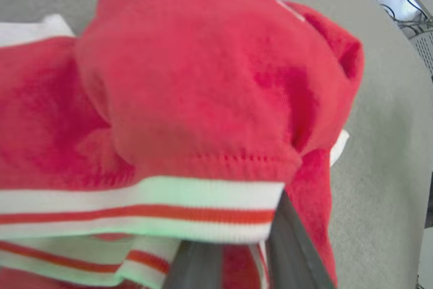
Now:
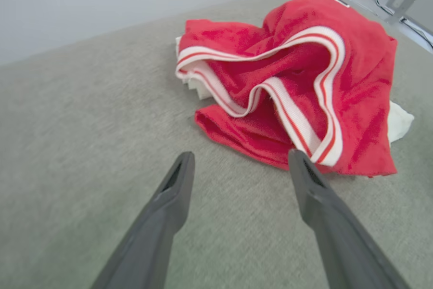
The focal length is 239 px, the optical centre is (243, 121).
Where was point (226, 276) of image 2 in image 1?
out of view
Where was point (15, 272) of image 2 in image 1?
out of view
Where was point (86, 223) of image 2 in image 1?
out of view
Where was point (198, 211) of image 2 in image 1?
out of view
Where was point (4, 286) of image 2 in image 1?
out of view
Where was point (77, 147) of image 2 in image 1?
out of view
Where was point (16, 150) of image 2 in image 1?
out of view
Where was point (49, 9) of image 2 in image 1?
out of view
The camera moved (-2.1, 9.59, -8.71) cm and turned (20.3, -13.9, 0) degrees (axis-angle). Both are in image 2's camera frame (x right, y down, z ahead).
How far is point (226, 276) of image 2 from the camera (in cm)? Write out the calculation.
Same point in image 1: out of view, so can't triangulate
Estimated depth ≈ 14.0 cm
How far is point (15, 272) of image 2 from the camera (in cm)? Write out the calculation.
Same point in image 1: out of view, so can't triangulate
Estimated depth ≈ 11.9 cm
